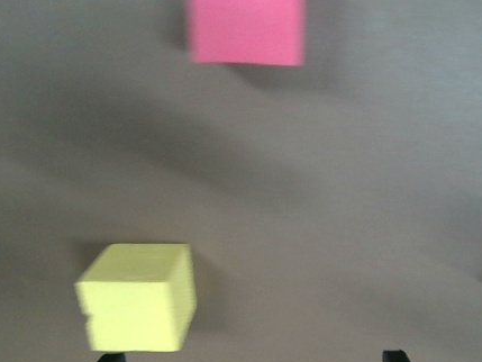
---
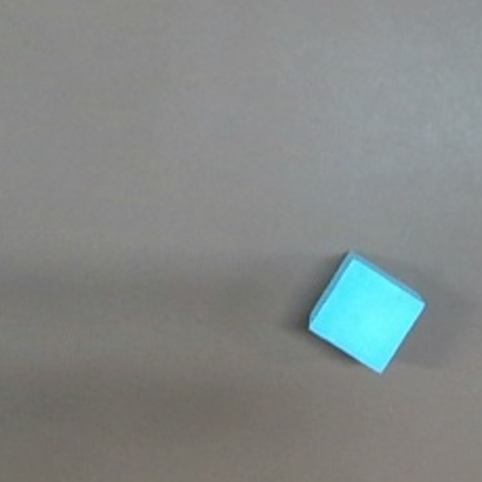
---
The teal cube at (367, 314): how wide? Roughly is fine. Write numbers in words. seven centimetres
